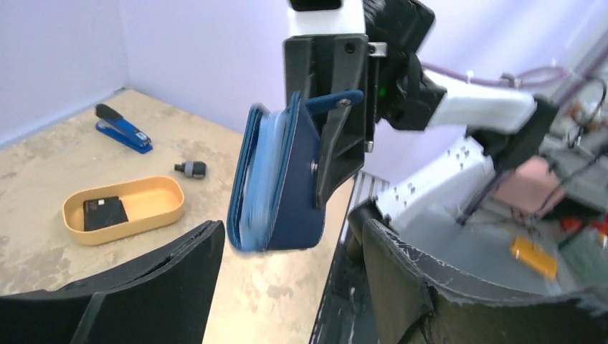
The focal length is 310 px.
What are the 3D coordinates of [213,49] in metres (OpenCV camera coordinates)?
(-0.243, -0.320, 0.782)

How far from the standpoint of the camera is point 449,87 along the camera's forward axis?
363 millimetres

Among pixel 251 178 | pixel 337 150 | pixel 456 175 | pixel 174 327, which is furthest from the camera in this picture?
pixel 456 175

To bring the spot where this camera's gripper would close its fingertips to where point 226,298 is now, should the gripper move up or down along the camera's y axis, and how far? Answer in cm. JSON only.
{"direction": "down", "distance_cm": 18.3}

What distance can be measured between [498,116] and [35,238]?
0.74 metres

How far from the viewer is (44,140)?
0.66 meters

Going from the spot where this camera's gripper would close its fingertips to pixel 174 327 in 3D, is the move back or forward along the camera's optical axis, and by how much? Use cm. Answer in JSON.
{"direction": "back", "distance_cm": 5.6}

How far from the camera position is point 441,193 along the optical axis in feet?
1.68

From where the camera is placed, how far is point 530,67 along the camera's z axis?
65.2 centimetres

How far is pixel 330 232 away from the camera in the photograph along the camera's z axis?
0.69 m

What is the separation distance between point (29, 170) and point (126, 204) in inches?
8.07

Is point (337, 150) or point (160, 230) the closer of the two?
point (337, 150)

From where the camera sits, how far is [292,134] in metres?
0.15

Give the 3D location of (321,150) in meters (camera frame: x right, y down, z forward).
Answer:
(0.009, -0.016, 0.203)

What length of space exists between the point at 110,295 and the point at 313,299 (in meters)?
0.54

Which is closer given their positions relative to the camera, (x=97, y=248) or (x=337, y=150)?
(x=337, y=150)

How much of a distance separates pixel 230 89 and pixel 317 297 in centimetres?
57.6

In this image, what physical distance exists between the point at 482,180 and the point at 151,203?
0.61 meters

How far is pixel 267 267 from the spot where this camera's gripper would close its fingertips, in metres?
0.46

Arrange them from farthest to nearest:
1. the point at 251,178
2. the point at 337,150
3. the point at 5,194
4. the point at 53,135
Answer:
the point at 53,135, the point at 5,194, the point at 337,150, the point at 251,178

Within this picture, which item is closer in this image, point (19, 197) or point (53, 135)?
point (19, 197)

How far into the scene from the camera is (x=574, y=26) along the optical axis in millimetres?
597

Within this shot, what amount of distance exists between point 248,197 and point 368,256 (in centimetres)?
6.0

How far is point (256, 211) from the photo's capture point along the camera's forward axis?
137mm

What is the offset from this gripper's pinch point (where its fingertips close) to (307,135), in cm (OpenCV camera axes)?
(0.7, -4.7, 2.2)

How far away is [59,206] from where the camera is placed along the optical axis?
0.56 metres

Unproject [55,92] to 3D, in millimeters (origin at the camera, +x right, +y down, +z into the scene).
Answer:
(-590, -193, 710)
